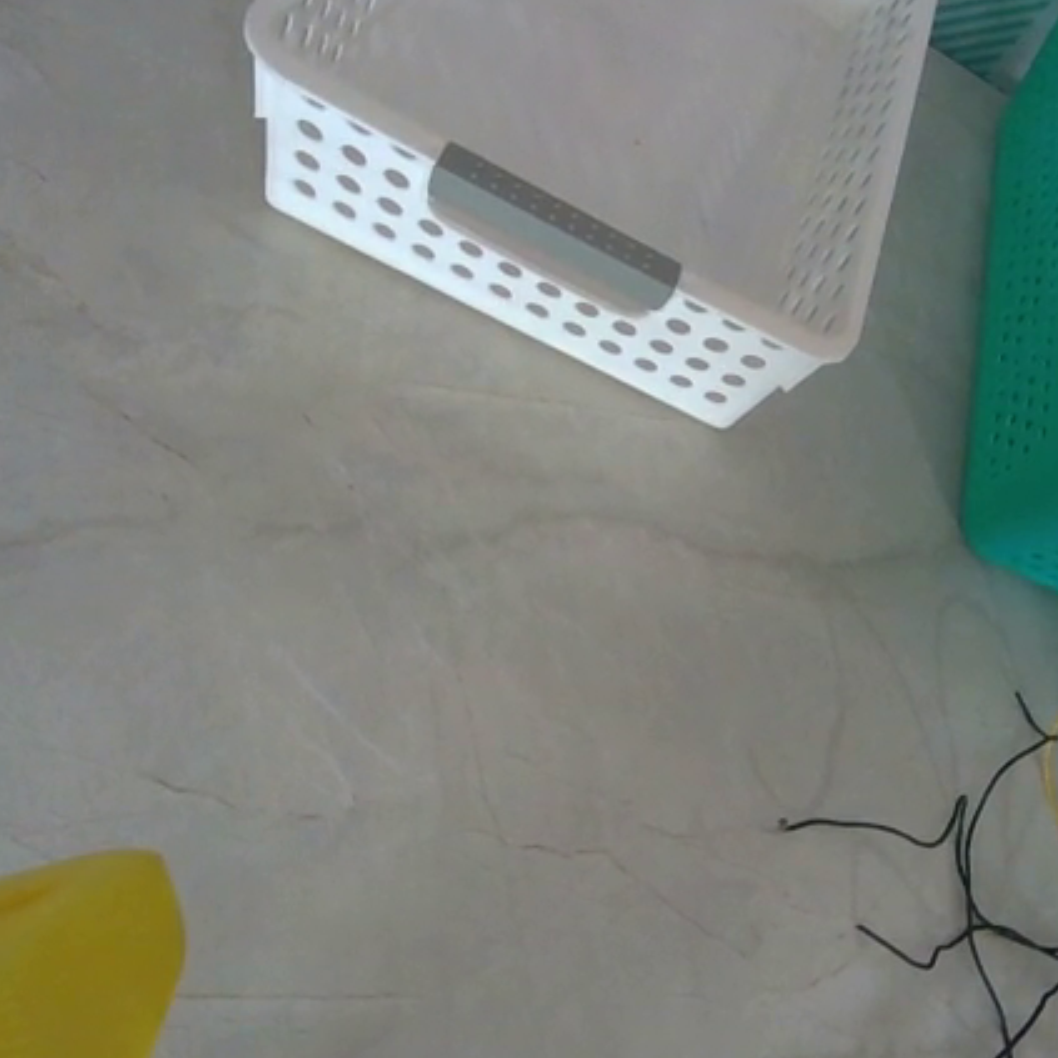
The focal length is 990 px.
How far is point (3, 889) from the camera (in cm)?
8.2
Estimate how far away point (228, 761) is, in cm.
28.5
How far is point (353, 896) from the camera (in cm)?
28.6
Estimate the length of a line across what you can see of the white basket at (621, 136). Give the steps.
True span ≈ 22.1 cm
Opposite edges: (268, 175), (894, 175)
Apparent span = 894 − 268 = 626 px
